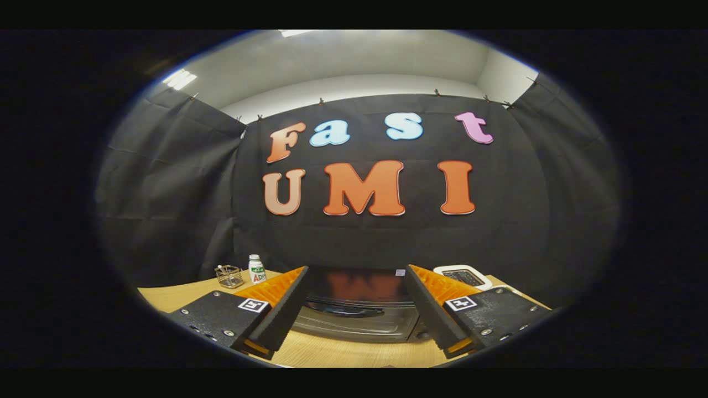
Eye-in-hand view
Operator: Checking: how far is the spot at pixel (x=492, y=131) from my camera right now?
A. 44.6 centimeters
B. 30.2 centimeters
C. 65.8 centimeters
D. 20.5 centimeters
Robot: C.
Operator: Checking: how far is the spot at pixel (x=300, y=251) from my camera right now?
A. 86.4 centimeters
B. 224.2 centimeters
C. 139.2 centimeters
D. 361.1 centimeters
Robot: A.
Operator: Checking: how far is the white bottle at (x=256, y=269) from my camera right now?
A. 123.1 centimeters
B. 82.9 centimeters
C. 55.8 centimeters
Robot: C.
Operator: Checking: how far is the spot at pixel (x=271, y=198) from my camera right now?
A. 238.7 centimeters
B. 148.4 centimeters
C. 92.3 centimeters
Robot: C.
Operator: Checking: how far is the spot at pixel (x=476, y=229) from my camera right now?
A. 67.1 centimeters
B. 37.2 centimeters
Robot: A.
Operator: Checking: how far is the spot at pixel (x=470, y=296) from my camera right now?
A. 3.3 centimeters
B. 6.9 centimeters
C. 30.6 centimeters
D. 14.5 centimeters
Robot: B.
